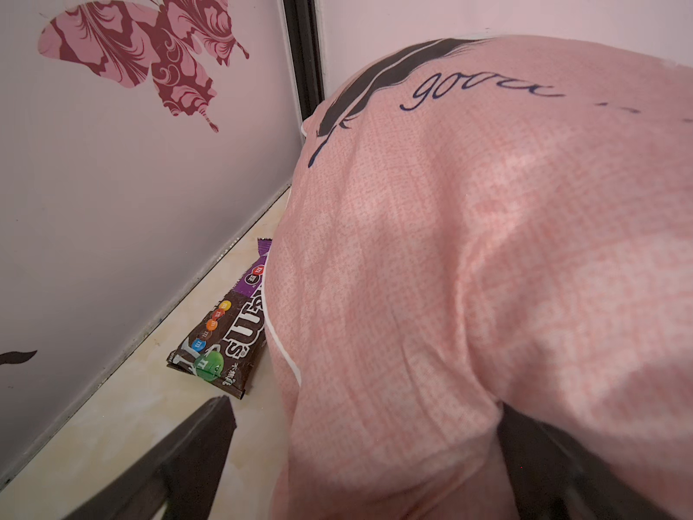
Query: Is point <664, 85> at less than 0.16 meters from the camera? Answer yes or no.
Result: Yes.
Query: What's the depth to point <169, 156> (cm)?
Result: Approximately 30.9 centimeters.
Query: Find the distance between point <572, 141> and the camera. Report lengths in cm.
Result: Roughly 7.4 centimeters.
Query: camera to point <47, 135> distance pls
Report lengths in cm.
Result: 22.1 centimeters.
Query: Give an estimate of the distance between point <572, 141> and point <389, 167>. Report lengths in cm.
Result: About 5.9 centimeters apart.
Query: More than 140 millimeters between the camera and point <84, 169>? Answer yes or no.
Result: Yes.
